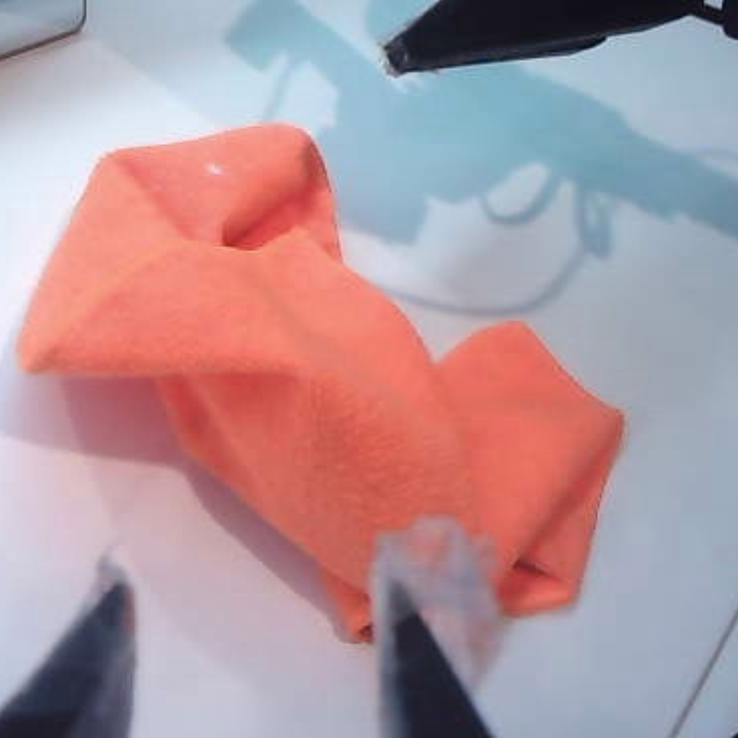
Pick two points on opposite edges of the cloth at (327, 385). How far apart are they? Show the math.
True span ≈ 21.9 cm
Opposite edges: (87, 187), (576, 590)
Span in the image = √((576 − 87)² + (590 − 187)²) = 634 px
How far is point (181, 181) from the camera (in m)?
0.307
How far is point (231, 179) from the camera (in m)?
0.315
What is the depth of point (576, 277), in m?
0.444
